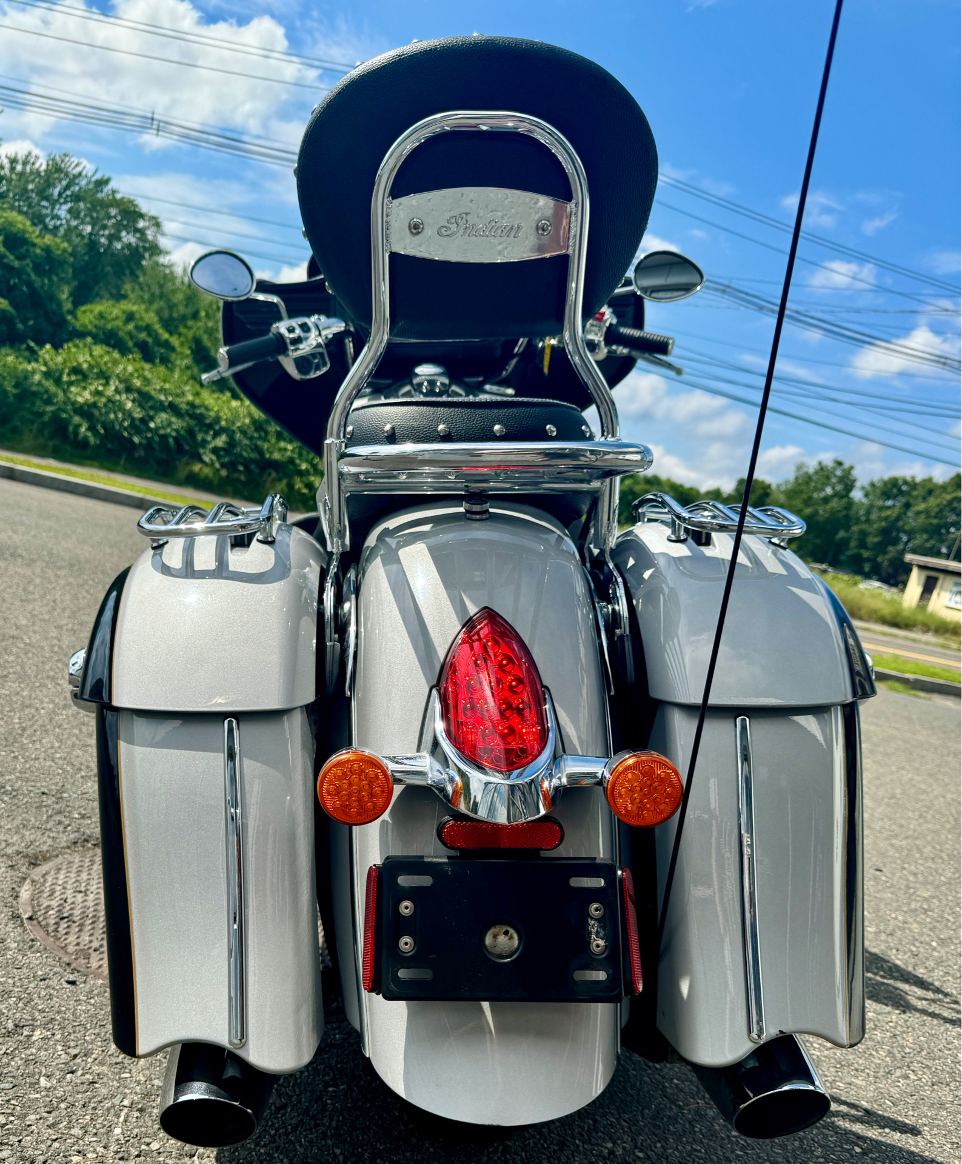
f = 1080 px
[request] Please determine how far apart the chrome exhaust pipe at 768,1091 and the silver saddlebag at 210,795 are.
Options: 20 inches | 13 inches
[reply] 20 inches
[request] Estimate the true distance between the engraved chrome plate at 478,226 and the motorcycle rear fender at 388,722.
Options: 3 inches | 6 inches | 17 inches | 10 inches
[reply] 17 inches
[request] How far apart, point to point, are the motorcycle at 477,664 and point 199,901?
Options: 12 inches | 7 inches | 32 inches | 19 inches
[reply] 12 inches
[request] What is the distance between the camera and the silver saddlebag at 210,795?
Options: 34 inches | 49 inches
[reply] 34 inches
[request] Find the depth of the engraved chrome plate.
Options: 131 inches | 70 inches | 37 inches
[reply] 37 inches
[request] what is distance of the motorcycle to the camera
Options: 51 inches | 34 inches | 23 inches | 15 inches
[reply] 34 inches
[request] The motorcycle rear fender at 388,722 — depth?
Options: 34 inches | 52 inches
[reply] 34 inches
